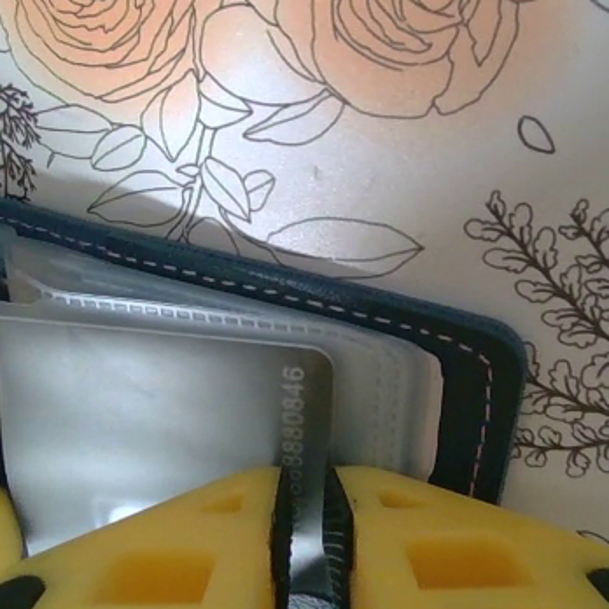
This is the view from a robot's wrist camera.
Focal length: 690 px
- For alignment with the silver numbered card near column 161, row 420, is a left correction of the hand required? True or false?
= True.
